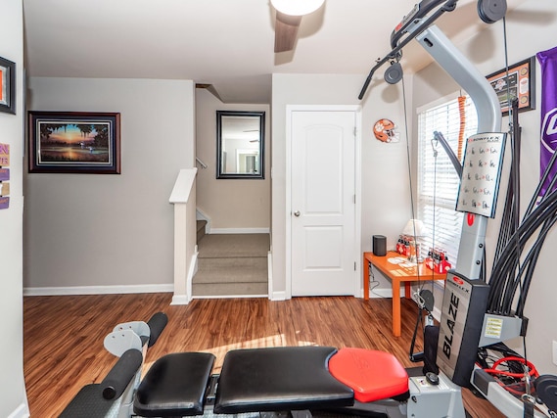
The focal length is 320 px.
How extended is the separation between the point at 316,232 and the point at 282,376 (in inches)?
88.0

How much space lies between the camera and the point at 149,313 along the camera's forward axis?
3162 millimetres

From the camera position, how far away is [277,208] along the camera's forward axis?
3475mm

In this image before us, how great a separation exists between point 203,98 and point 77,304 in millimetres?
3239

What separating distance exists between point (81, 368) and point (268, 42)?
9.36 ft

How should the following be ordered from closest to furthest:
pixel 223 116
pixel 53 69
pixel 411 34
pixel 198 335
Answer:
pixel 411 34, pixel 198 335, pixel 53 69, pixel 223 116

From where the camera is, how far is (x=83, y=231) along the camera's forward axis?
3.64 meters

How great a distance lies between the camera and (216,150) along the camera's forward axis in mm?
4933

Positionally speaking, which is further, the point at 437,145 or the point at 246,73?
the point at 246,73

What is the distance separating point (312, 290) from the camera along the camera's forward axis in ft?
11.6

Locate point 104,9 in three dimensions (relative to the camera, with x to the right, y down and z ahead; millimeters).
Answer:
(-1160, -1331, 2121)

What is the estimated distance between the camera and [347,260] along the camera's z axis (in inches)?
139

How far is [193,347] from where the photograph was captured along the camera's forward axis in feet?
8.28

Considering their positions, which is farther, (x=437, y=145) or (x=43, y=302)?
(x=43, y=302)

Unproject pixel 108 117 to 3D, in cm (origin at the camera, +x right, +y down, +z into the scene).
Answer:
(-190, -102, 356)

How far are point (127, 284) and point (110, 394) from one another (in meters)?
3.01

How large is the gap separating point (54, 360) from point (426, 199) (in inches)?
138

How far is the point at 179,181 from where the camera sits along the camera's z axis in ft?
11.5

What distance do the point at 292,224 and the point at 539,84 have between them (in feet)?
7.62

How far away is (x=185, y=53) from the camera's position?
9.31 feet

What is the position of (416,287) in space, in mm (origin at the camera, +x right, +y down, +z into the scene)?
(1502, 851, 3421)

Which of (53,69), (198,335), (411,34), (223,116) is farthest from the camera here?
(223,116)
